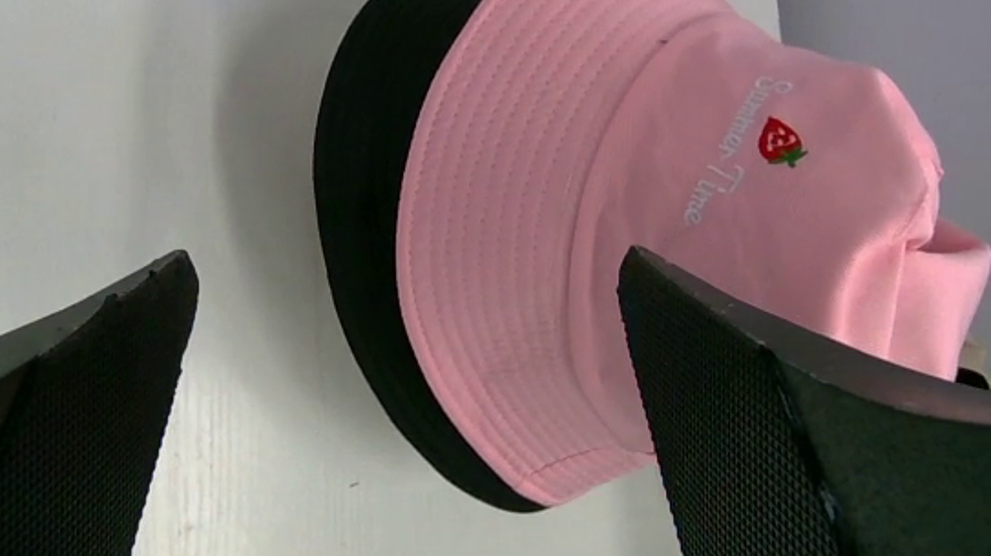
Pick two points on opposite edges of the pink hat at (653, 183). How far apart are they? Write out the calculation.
Physical span ≈ 17.5 cm
Edges: (396, 266), (905, 102)
Apparent span = √((905 - 396)² + (266 - 102)²) = 535 px
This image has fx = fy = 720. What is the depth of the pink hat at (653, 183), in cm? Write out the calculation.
Depth = focal length × physical span / apparent span = 720 × 17.5 / 535 = 23.6 cm
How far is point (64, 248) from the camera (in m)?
0.297
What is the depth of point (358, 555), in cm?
36.6
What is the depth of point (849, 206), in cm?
19.7
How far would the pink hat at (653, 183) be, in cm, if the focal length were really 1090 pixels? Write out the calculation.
Depth = focal length × physical span / apparent span = 1090 × 17.5 / 535 = 35.7 cm
